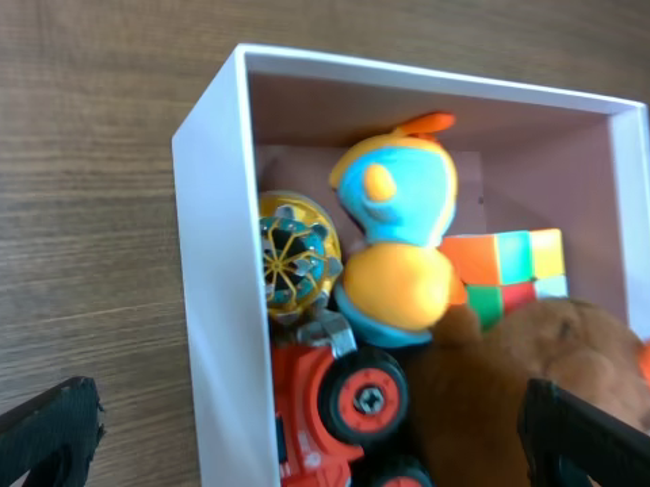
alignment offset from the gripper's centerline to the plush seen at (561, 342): Right 9.4 cm, down 3.3 cm.
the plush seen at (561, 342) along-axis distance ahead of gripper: 6.0 cm.
